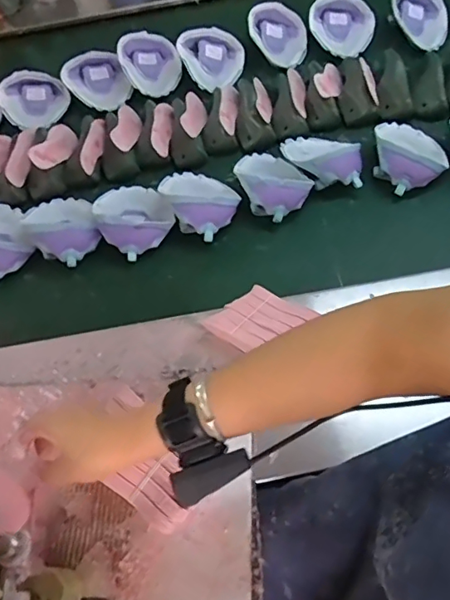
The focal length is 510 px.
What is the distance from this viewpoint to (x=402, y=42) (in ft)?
3.320

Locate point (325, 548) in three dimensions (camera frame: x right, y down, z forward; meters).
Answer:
(0.111, 0.270, 0.557)

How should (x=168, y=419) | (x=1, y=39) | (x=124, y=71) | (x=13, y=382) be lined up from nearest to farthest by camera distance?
(x=168, y=419)
(x=13, y=382)
(x=124, y=71)
(x=1, y=39)

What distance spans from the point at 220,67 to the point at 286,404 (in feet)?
2.734

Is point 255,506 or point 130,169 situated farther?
point 130,169

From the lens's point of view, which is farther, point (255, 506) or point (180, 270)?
point (180, 270)

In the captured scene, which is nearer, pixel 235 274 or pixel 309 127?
pixel 235 274

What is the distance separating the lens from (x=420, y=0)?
40.18 inches

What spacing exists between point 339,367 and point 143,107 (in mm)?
778

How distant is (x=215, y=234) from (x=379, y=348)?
1.590 ft

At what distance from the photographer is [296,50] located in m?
1.074

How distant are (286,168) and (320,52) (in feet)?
1.092

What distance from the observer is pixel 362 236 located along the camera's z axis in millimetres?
819

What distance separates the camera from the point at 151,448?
0.458 metres

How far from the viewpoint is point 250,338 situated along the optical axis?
2.169ft

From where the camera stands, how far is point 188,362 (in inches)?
27.98

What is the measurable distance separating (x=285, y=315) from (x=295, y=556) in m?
0.282

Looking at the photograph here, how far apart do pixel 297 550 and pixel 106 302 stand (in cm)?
44.7

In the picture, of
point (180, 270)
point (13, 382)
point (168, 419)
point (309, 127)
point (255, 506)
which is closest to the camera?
point (168, 419)

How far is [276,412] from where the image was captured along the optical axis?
429mm

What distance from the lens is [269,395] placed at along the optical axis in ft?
1.403

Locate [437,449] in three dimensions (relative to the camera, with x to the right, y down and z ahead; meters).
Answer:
(0.214, 0.151, 0.506)

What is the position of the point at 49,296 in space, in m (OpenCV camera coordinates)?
(-0.273, -0.006, 0.824)
